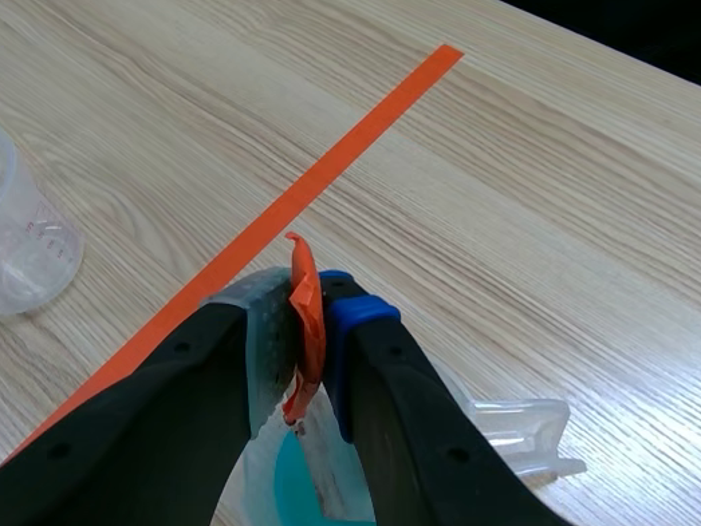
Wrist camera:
Q: Point x=30, y=154 is how far from the camera in m? No need to be exact.
A: approximately 0.40 m
Q: I'd like to know how much farther point x=156, y=149 is than point x=626, y=312 from where the camera is. I need it in m. No need to be exact.
A: approximately 0.10 m
Q: What distance separates point x=621, y=190 from point x=637, y=351 in m? No need to be exact.
A: approximately 0.10 m
Q: Looking at this photo, what's the depth of point x=621, y=190 in m? No need to be exact.
A: approximately 0.32 m
